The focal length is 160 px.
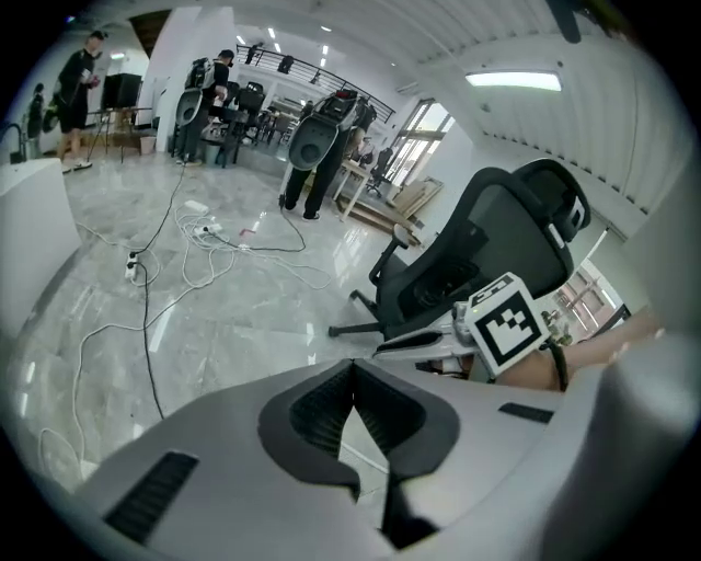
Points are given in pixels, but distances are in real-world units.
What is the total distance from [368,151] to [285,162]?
5072 millimetres

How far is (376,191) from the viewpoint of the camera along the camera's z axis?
167.69 inches

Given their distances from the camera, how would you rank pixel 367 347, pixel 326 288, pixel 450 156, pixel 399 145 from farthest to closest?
pixel 399 145 > pixel 450 156 > pixel 326 288 > pixel 367 347

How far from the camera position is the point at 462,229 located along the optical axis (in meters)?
0.42

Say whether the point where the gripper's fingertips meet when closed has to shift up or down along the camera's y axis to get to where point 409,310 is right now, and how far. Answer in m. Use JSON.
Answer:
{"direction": "down", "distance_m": 0.077}

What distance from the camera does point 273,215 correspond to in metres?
1.55

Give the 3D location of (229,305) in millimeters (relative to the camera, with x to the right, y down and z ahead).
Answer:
(-624, 139, 749)

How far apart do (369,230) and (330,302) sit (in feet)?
5.99

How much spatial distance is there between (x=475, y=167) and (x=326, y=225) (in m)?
3.39

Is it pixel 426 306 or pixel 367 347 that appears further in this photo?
pixel 367 347

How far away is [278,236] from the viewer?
1357mm

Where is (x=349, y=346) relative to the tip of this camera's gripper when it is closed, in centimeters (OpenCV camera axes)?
(-0.4, 35.7, 84.0)

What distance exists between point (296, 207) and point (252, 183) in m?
0.77

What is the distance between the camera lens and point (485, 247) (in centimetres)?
42.0

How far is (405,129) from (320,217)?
636.3 centimetres

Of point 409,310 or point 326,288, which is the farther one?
point 326,288

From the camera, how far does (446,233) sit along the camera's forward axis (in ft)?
1.51

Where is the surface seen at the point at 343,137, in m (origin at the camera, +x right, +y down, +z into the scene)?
(-0.050, -1.218, 1.172)

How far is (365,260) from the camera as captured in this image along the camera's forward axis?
1.81 metres

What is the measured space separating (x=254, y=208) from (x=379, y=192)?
3779 millimetres

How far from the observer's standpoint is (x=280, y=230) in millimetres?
1426

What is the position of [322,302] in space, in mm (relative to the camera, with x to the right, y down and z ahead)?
(-178, 163, 1086)

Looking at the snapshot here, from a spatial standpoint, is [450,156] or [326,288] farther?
[450,156]

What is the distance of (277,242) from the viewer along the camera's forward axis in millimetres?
1291

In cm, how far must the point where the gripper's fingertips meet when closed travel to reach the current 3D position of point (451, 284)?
58.9

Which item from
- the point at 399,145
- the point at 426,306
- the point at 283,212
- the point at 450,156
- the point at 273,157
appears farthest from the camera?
the point at 399,145

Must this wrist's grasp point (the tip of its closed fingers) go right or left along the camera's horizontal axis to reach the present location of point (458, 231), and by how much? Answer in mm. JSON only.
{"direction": "right", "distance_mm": 315}
